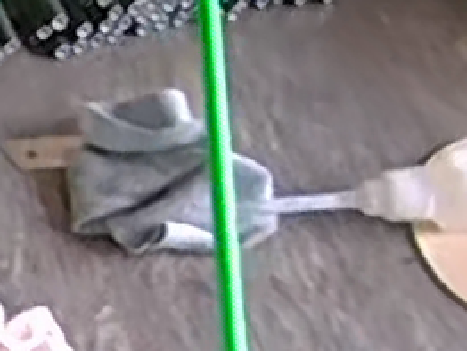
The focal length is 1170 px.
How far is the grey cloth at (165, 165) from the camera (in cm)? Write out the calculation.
Endpoints: (65, 179), (272, 179)
Physical size ≈ 8.8 cm
Size in the image = 272 - 65 = 207 px
Depth = focal length * physical size / size in the image = 1170 * 8.8 / 207 = 49.7 cm
